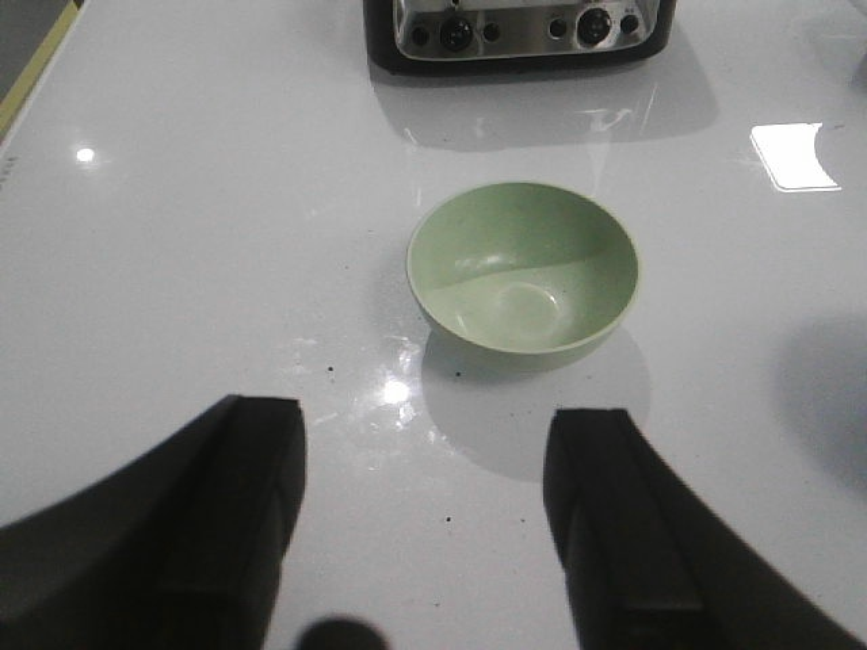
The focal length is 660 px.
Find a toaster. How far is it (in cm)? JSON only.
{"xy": [416, 37], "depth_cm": 56.4}
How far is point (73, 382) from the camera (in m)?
0.410
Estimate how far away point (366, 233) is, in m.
0.483
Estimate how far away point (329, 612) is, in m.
0.321
